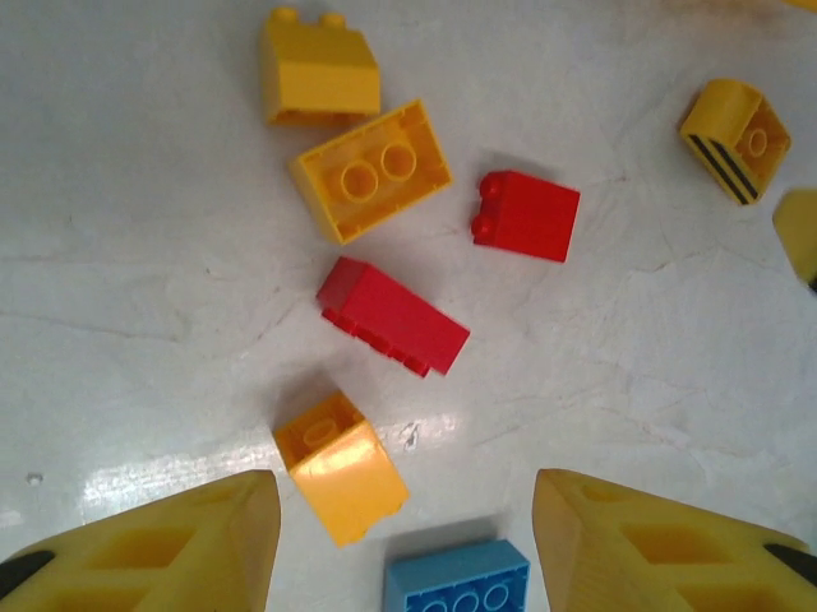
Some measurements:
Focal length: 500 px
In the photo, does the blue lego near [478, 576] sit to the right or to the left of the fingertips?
right
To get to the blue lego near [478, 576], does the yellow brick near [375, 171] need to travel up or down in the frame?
down
